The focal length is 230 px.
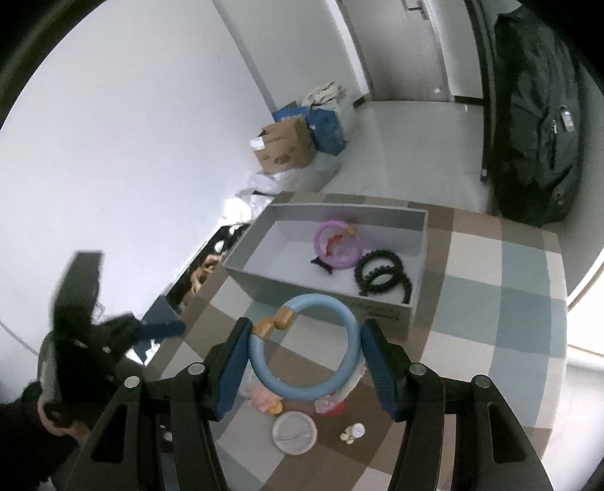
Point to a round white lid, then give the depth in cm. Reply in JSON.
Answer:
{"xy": [295, 431], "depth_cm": 15.6}

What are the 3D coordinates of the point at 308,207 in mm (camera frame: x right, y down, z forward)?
(0, -59, 247)

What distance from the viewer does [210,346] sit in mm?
243

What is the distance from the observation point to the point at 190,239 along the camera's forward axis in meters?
1.01

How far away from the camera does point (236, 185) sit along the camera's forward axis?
1.13m

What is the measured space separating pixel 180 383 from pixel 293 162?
1.15 meters

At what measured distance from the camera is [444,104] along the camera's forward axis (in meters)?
1.50

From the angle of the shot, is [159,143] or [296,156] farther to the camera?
[296,156]

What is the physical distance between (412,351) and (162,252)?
1.05 meters

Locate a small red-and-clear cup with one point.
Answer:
[333,409]

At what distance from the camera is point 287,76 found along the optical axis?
1.17 metres

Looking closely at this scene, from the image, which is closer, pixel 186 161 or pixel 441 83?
pixel 186 161

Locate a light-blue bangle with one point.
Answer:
(345, 318)

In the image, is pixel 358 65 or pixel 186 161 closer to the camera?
pixel 186 161

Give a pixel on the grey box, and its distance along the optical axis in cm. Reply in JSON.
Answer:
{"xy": [413, 227], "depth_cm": 20.1}

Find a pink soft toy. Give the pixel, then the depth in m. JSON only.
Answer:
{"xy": [264, 399], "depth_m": 0.168}

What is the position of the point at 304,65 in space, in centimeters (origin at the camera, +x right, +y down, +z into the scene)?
(-2.9, -142.6, 124.4)

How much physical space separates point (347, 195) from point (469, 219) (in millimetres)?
180

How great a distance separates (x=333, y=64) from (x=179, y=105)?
4.908 ft

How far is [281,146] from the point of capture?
102.6 cm

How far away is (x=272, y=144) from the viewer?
102.5cm

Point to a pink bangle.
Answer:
(325, 230)

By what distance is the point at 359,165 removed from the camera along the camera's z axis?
118.6 centimetres
